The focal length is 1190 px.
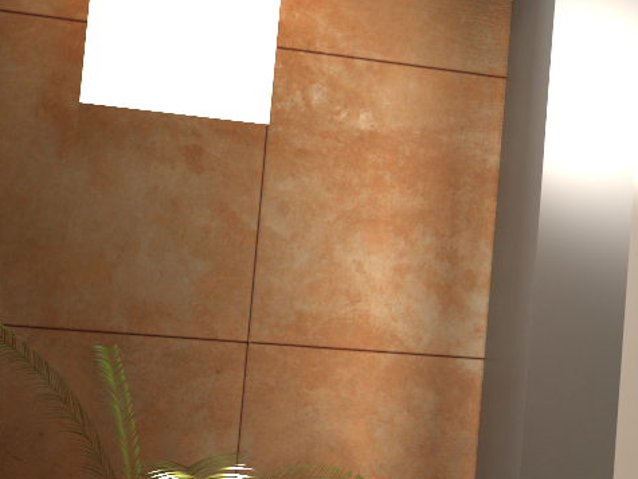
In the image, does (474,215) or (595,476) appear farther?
(474,215)

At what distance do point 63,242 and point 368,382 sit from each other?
1.08 meters

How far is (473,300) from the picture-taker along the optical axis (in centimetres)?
404

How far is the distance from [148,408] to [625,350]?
1.87m

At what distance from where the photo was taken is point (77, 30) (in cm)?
385

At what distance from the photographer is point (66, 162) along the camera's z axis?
3.83m

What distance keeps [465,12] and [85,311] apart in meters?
1.61

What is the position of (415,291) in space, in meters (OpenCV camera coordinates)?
(0.33, 0.17, 4.01)

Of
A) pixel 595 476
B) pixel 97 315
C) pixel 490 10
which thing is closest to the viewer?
pixel 595 476

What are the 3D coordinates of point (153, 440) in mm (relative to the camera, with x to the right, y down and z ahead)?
(-520, 637, 3845)

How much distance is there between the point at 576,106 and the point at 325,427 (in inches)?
56.5

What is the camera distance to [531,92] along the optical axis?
12.5 ft

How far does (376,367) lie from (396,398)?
126mm

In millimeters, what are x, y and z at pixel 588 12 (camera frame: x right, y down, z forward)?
(712, -598, 3090)

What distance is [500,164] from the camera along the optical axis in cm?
406

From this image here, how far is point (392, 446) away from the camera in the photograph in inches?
157

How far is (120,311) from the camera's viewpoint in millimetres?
3839

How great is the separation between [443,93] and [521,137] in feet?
1.14

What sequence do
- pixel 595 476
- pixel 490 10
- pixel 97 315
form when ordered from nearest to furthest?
pixel 595 476 → pixel 97 315 → pixel 490 10

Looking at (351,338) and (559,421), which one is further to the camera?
(351,338)

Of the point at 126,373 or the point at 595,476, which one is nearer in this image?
the point at 595,476

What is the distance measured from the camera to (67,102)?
12.6 ft

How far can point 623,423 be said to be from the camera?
7.84 feet
